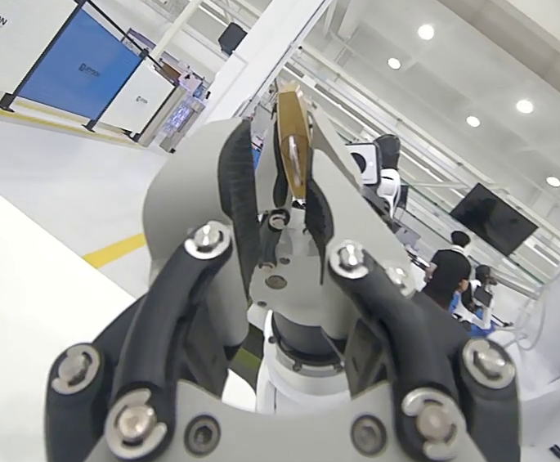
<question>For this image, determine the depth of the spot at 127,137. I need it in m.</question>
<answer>4.90</answer>
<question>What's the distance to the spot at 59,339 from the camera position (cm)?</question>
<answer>47</answer>
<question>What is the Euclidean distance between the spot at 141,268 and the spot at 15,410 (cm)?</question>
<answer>211</answer>
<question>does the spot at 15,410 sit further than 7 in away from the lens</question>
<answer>yes</answer>
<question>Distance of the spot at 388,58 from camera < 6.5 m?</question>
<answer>yes</answer>
